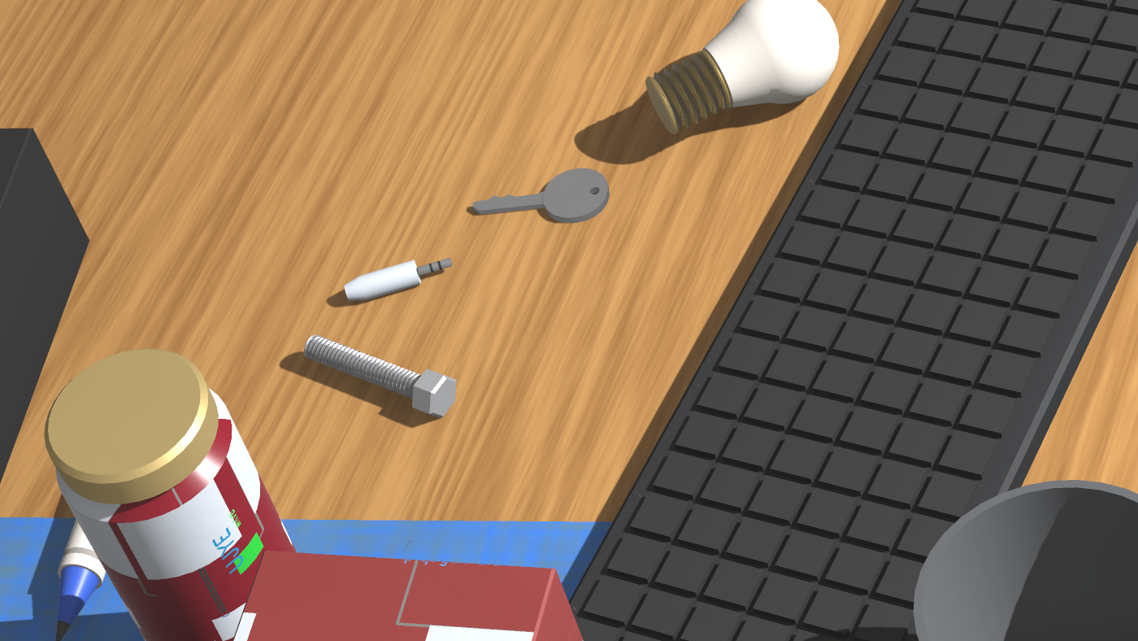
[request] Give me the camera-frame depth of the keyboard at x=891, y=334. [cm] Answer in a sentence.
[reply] The scene depth at the keyboard at x=891, y=334 is 116.2 cm.
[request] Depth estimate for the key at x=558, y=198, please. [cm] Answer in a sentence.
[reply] The camera sees the key at x=558, y=198 at a depth of 126.1 cm.
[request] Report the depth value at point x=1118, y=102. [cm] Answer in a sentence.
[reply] From where the picture was taken, point x=1118, y=102 is about 120.7 cm away.
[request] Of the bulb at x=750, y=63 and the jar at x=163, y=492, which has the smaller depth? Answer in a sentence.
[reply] Of the bulb at x=750, y=63 and the jar at x=163, y=492, the camera is closer to the jar.
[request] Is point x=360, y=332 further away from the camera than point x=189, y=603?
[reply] Yes.
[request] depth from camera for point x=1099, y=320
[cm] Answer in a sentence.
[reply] In this image, the depth of point x=1099, y=320 is roughly 116.0 cm.
